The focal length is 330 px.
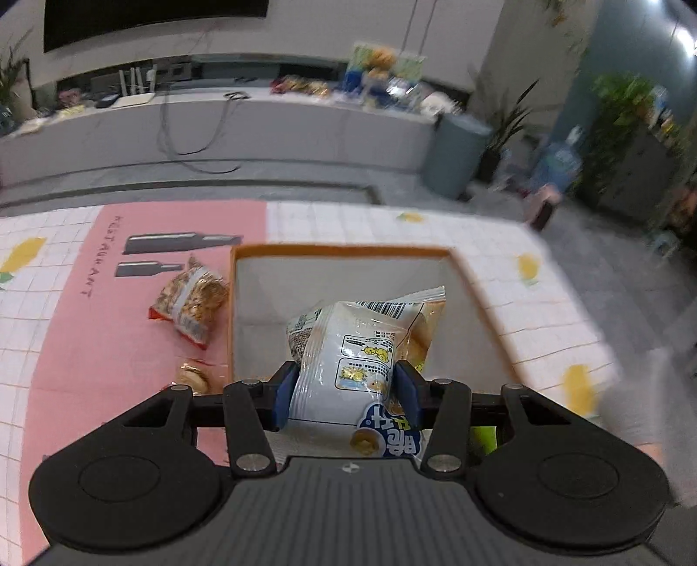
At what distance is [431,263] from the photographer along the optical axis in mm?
321

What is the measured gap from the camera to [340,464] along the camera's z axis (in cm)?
6.1

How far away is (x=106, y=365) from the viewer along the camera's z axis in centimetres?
26.8

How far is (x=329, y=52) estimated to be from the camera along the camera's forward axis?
1.287 metres

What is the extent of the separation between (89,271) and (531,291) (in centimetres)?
67.4

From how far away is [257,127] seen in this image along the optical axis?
1.286 meters

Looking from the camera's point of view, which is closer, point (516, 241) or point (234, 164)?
point (516, 241)

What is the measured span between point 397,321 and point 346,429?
0.059 m

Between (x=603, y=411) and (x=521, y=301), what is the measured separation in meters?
0.218

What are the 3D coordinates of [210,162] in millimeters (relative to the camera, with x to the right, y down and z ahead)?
(-662, -635, 1358)

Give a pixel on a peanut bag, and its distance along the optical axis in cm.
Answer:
[192,301], 29.7 cm

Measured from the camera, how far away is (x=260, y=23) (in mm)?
1087

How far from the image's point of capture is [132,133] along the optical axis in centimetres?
111.7

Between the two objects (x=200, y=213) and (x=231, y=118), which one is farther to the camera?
(x=231, y=118)

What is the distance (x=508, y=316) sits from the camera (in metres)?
0.432

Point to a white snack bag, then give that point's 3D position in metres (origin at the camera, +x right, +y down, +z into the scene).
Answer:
(349,366), at (0.000, 0.028, 0.128)

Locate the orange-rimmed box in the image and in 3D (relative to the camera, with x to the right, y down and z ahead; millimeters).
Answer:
(340,250), at (-8, -39, 283)

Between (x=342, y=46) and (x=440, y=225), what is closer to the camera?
(x=440, y=225)

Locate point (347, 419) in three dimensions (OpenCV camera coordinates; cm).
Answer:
(-0.1, 4.7, 11.6)

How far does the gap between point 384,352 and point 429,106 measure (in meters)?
1.645
